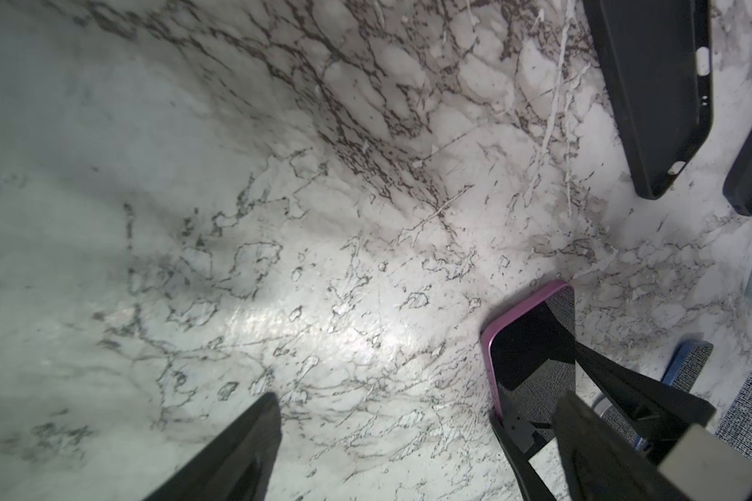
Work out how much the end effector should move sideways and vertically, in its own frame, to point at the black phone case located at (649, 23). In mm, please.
133 mm right / 113 mm up.
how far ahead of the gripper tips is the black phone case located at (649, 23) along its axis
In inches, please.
5.4 in.
